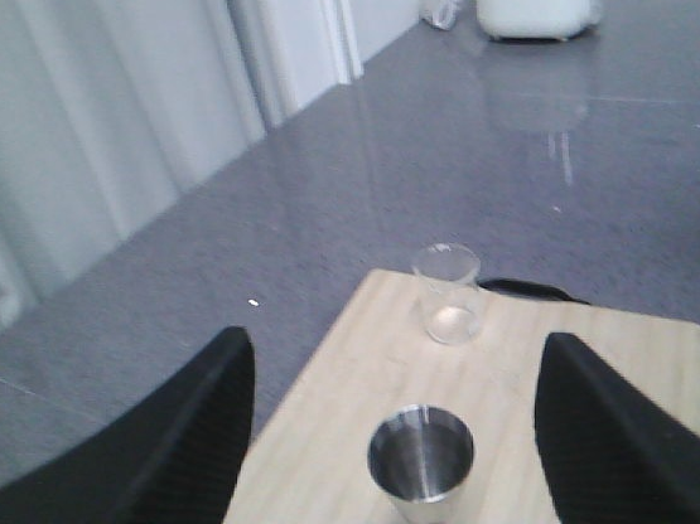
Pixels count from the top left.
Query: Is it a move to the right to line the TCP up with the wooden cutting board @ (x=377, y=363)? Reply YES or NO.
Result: NO.
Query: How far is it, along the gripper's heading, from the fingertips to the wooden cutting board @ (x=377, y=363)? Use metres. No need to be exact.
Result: The wooden cutting board @ (x=377, y=363): 0.30 metres.
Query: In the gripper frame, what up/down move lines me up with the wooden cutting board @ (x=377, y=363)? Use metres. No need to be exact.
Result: It's 0.21 metres down.
